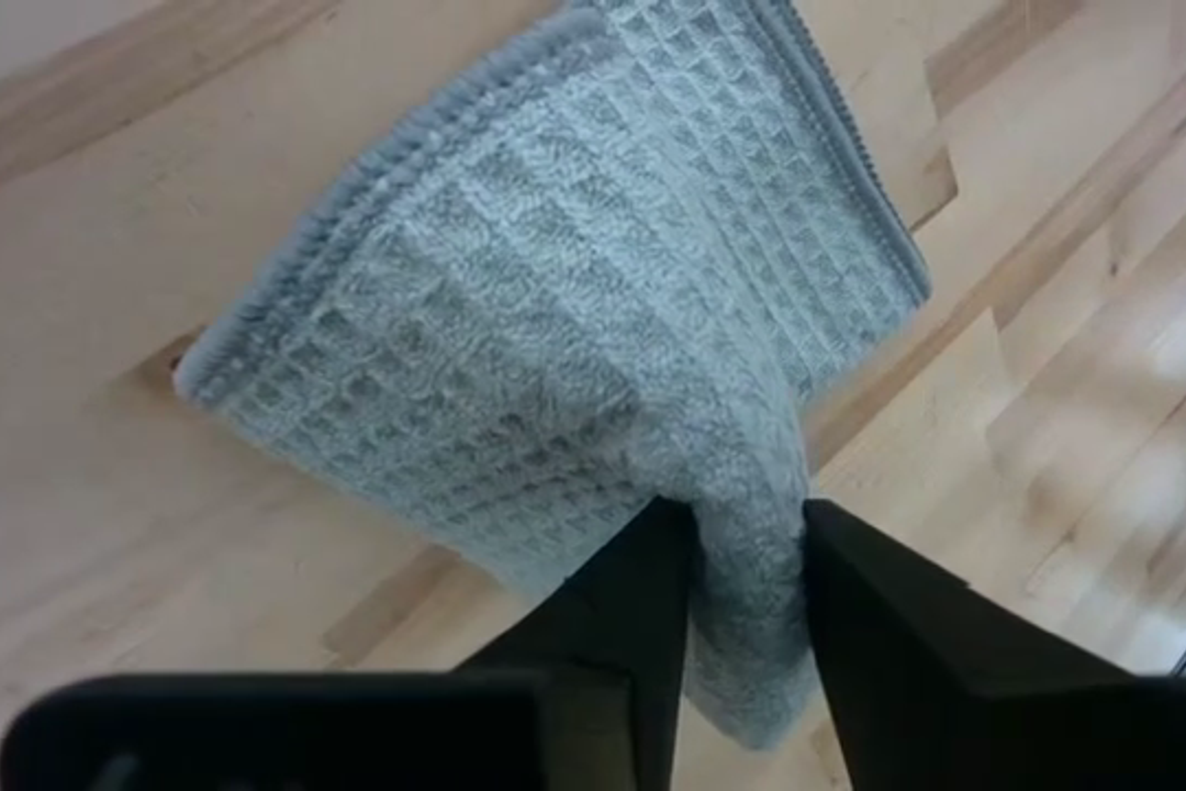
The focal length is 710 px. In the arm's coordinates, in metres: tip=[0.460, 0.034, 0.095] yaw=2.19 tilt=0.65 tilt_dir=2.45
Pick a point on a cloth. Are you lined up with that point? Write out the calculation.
Cloth: pixel (565, 286)
Going straight down, the gripper lands at: (539, 435)
Offset right in the image ~ -0.018 m (measured in the arm's xy plane; from this camera angle, the point appears right of the landing spot)
Offset up in the image ~ 0.036 m
Image right, in the arm's axes = (cos(yaw), sin(yaw)) = (cos(2.19), sin(2.19)) = (-0.580, 0.814)
Image up, in the arm's axes = (-sin(yaw), cos(yaw)) = (-0.814, -0.580)
Move = offset right * image right + offset up * image up = -0.018 * (-0.580, 0.814) + 0.036 * (-0.814, -0.580) = (-0.019, -0.036) m
New position = tip + move = (0.460, 0.034) + (-0.019, -0.036) = (0.441, -0.002) m
Distance to move = sqrt((-0.019)**2 + (-0.036)**2) = 0.041 m
Lined up (within 0.02 m)? 0.041 >= 0.02, so no
